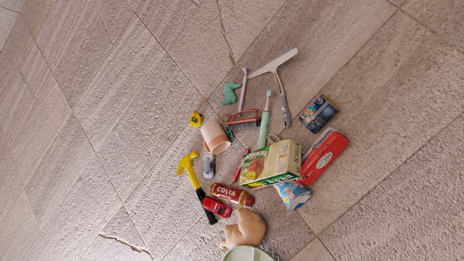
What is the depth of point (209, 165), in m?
1.294
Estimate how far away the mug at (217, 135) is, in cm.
128.3
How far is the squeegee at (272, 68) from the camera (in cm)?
116.2
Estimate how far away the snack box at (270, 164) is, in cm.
108.9
